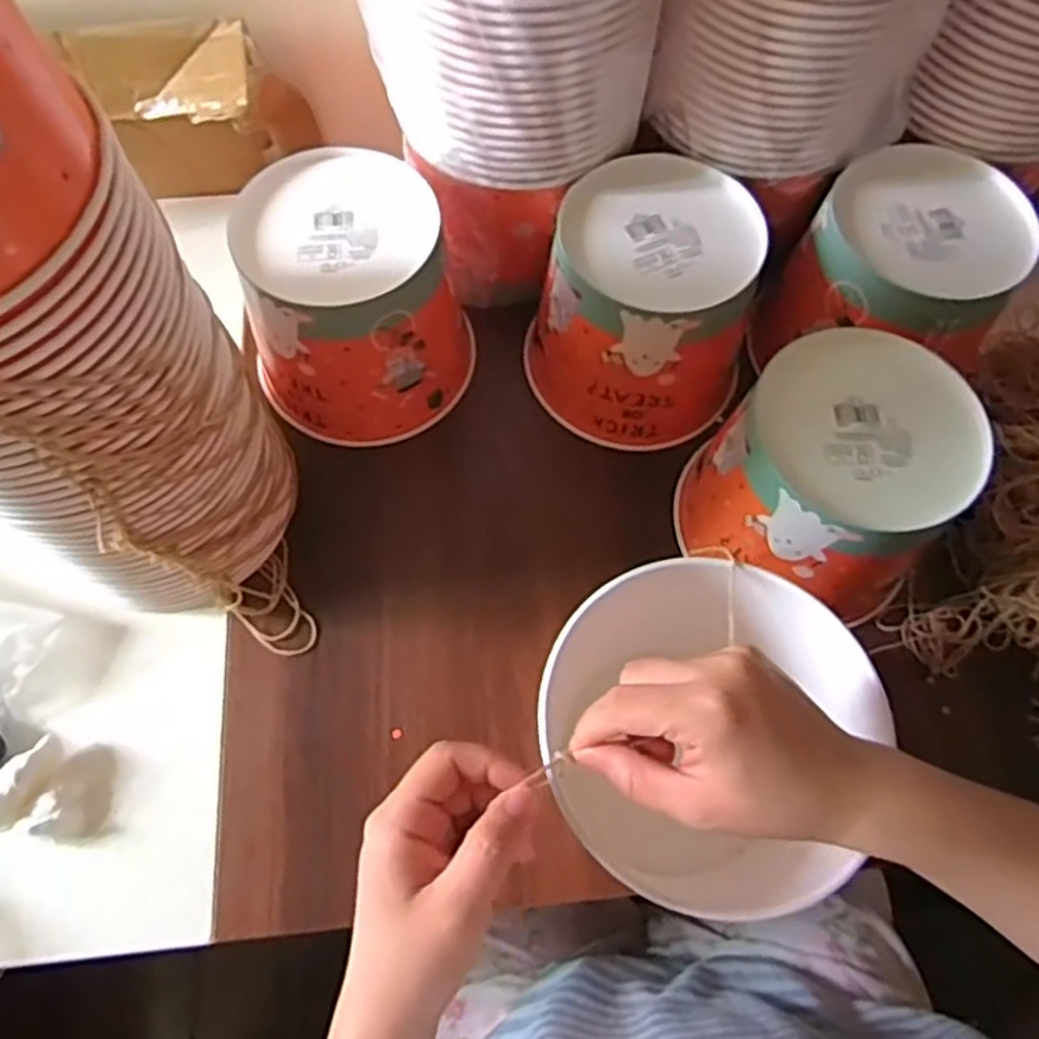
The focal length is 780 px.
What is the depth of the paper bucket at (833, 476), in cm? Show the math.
Endpoints: (935, 355), (759, 568)
Actual size ≈ 17.2 cm
Size in pixels = sqrt((935 - 759)^2 + (568 - 355)^2) = 276 px
Distance from the camera = focal length * actual size / size in pixels = 780 * 17.2 / 276 = 48.6 cm
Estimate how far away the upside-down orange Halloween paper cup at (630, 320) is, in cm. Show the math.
Endpoints: (682, 156), (608, 448)
Actual size ≈ 20.9 cm
Size in pixels = sqrt((682 - 608)^2 + (448 - 156)^2) = 301 px
Distance from the camera = focal length * actual size / size in pixels = 780 * 20.9 / 301 = 54.2 cm
